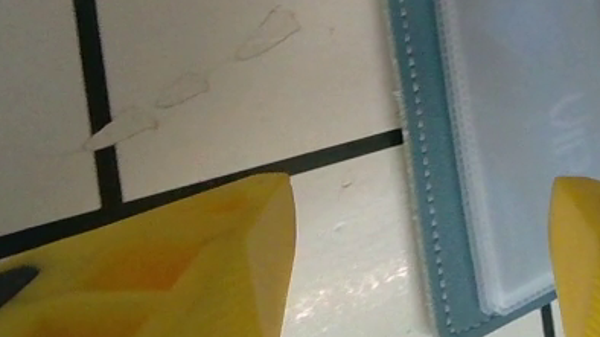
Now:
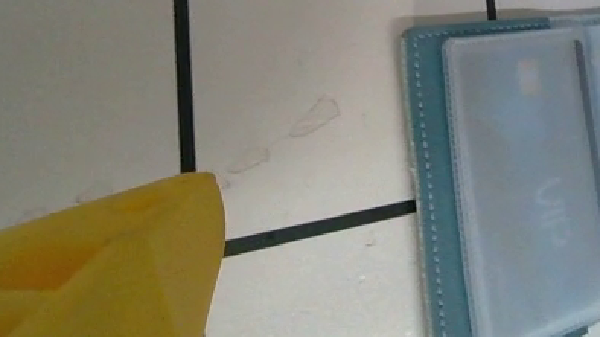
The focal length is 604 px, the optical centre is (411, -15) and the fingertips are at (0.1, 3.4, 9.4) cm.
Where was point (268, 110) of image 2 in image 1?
[204, 28]
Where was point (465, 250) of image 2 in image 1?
[465, 186]
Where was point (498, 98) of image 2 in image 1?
[500, 1]
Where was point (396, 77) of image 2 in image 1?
out of view
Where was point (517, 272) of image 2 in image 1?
[528, 206]
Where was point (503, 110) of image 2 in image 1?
[507, 16]
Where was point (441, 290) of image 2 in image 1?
[438, 234]
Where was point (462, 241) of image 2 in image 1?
[461, 175]
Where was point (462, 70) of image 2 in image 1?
out of view
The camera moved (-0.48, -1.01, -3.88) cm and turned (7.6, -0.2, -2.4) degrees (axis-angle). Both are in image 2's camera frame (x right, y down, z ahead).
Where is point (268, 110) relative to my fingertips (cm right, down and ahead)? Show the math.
Match in image 1: (204, 28)
Lens distortion: small
With the camera's turn undone = (204, 28) rotated by (-7.6, 0.2, 2.4) degrees = (199, 101)
Disparity in x = 199 - 268 = -69 px
Pixels from centre = 199 - 411 = -212 px
Depth = (focal length · move right - pixels from centre · move ahead) / disparity = (604 · (-0.48) - (-212) · (-3.88)) / (-69) = (-289.92 - 822.56) / (-69) = -1112.48 / (-69) = 16.1 cm
Right of the camera = (x - centre x) · depth / focal length = (268 - 411) · 16.1 / 604 = -3.8 cm
Down from the camera = (y - centre y) · depth / focal length = (110 - (-15)) · 16.1 / 604 = 3.3 cm
Offset = (right, down, depth) - fingertips = (-3.8, 3.3, 16.1) - (0.1, 3.4, 9.4) = (-3.9, -0.1, 6.7) cm
Between the fingers? no
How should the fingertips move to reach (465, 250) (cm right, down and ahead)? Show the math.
Match in image 1: (465, 186)
Lens distortion: small
With the camera's turn undone = (465, 186) rotated by (-7.6, 0.2, 2.4) degrees = (460, 282)
Disparity in y = 282 - 250 = 32 px
Pixels from centre = 282 - (-15) = 297 px
Depth = (focal length · move down - pixels from centre · move ahead) / disparity = (604 · (-1.01) - 297 · (-3.88)) / 32 = (-610.04 - (-1152.36)) / 32 = 542.32 / 32 = 16.9 cm
Right of the camera = (x - centre x) · depth / focal length = (465 - 411) · 16.9 / 604 = 1.5 cm
Down from the camera = (y - centre y) · depth / focal length = (250 - (-15)) · 16.9 / 604 = 7.4 cm
Offset = (right, down, depth) - fingertips = (1.5, 7.4, 16.9) - (0.1, 3.4, 9.4) = (1.4, 4.0, 7.5) cm
Between the fingers? no
